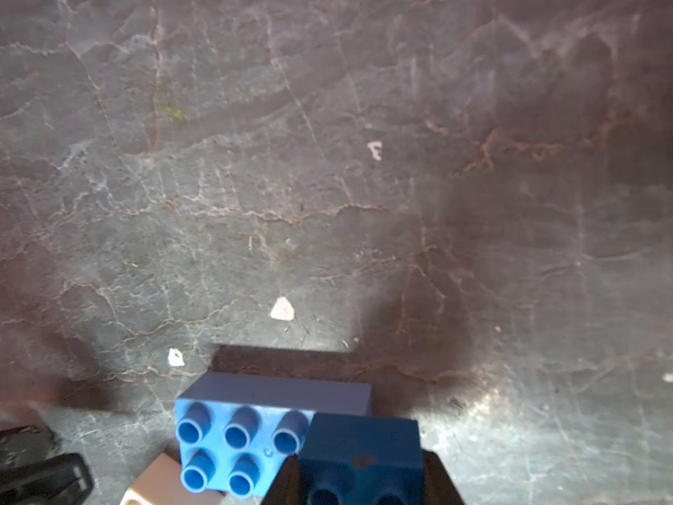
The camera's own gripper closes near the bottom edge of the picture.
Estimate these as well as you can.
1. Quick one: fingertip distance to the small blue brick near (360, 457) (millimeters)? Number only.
11
